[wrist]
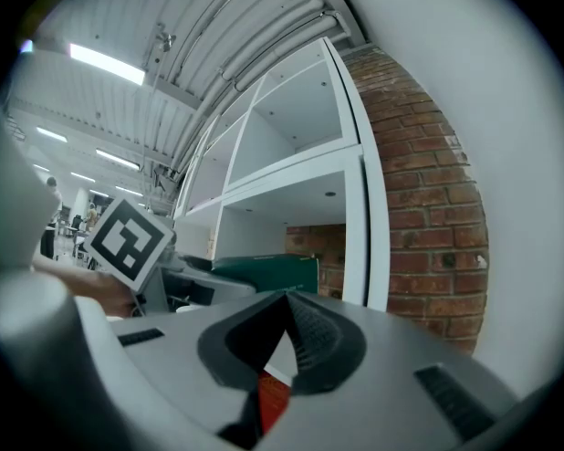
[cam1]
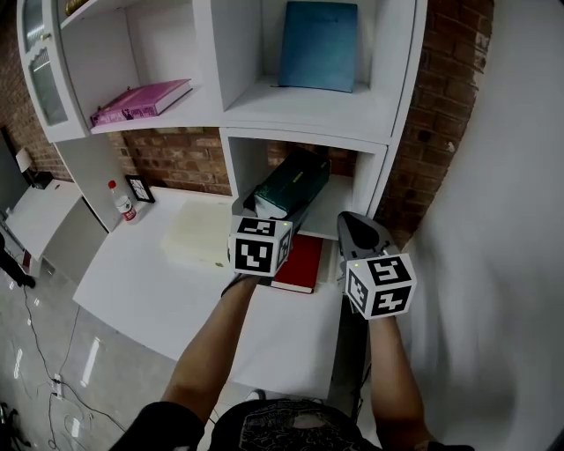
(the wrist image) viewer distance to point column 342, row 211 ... 0.244 metres
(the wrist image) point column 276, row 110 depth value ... 0.356 metres
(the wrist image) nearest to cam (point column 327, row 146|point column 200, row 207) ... Point column 327, row 146
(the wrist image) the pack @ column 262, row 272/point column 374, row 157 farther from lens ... The pack @ column 262, row 272
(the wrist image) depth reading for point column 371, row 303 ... 0.091 metres
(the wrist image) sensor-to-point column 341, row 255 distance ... 0.400 metres
